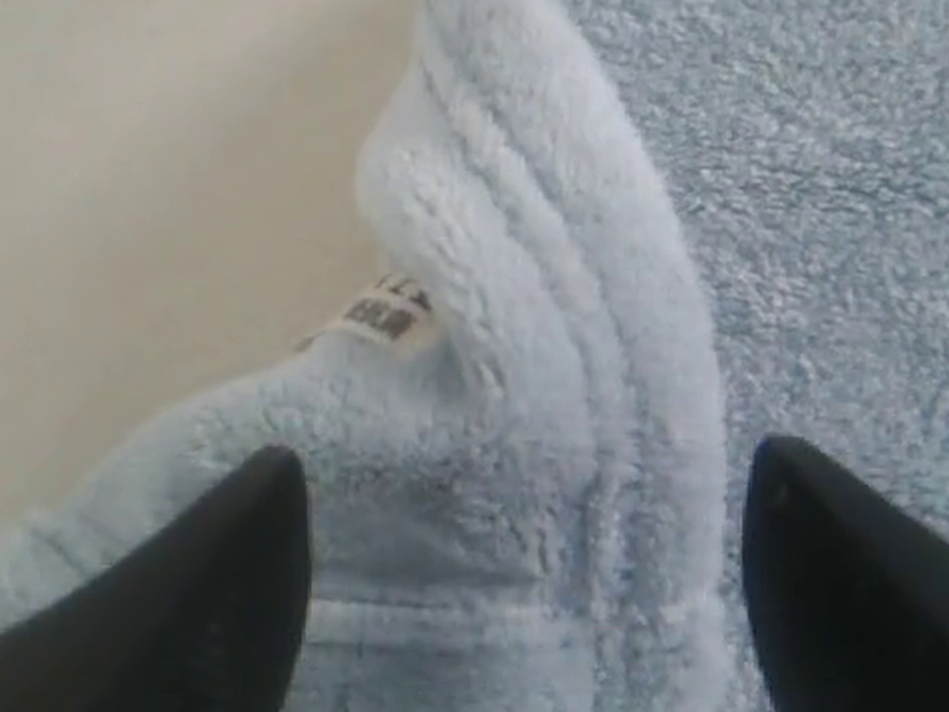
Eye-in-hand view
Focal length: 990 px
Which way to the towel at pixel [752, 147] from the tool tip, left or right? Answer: right
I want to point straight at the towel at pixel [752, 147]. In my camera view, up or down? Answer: up
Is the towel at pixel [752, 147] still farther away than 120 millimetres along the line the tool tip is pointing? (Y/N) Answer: N
